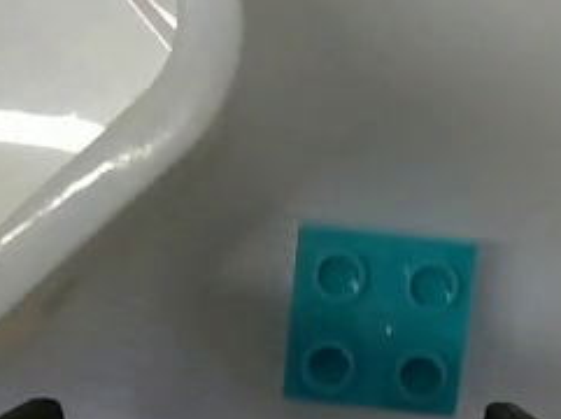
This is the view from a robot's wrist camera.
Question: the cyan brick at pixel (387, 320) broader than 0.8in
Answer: Yep

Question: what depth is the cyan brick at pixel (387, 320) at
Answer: 6.4in

